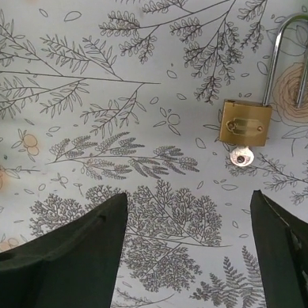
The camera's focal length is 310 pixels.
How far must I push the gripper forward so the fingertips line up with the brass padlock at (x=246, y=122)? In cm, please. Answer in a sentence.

In the gripper's forward direction, the gap from the tips to the brass padlock at (x=246, y=122) measures 5.9 cm.

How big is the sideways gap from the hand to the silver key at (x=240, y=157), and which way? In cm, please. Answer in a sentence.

Relative to the jaws, the side-to-side position of the silver key at (x=240, y=157) is 3.4 cm to the right.

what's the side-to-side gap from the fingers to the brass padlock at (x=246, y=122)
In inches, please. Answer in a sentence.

The side offset from the fingertips to the brass padlock at (x=246, y=122) works out to 1.4 in to the right.

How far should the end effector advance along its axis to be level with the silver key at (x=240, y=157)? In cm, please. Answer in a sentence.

Depth-wise, along the approach, the silver key at (x=240, y=157) lies in front of the fingers by 5.5 cm.

